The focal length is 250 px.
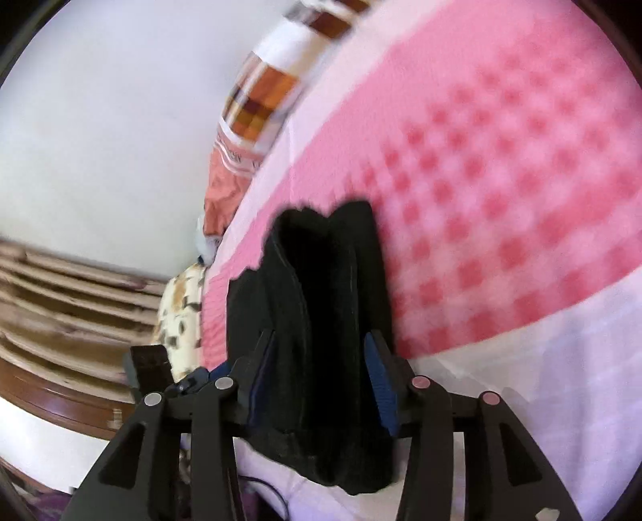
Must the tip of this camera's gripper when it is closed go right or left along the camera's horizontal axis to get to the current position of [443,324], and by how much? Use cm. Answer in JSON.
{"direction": "right", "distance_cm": 6.7}

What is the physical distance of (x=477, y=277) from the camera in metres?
0.111

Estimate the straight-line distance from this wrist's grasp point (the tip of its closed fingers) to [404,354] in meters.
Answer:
0.055

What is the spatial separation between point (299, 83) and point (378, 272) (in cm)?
42.4

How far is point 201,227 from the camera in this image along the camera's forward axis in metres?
0.755

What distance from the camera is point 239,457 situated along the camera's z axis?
0.323m

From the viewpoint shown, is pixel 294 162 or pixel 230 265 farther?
pixel 230 265

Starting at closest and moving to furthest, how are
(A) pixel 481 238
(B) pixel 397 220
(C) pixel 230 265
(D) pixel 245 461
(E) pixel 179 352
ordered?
(A) pixel 481 238 < (B) pixel 397 220 < (D) pixel 245 461 < (C) pixel 230 265 < (E) pixel 179 352

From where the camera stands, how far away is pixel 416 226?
5.95 inches

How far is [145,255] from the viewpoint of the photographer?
100.9cm

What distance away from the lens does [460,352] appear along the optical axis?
11.1 cm

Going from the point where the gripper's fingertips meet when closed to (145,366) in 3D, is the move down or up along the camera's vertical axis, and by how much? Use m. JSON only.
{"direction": "down", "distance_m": 0.093}

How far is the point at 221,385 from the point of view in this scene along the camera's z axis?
7.5 centimetres

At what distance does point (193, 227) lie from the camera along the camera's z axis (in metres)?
0.912

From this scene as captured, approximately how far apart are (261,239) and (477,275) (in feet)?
1.181

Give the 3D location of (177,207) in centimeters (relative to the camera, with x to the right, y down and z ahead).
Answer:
(-53.5, -24.2, 79.7)

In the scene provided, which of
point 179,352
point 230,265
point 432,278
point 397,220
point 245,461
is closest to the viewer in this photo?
point 432,278

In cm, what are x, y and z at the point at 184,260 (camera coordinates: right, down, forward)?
(-67.1, -5.9, 109.8)

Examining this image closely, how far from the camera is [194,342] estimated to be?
0.781m

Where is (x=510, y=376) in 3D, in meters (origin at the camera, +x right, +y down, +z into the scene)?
(0.091, 0.050, 0.084)

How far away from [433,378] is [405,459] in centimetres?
5.6

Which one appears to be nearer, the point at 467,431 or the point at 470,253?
the point at 467,431

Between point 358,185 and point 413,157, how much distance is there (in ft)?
0.202

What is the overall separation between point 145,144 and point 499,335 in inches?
34.09

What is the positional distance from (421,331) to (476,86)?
174mm

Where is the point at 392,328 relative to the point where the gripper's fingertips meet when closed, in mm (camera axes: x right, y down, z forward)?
(45, 0, 22)

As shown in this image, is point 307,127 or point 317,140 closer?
point 317,140
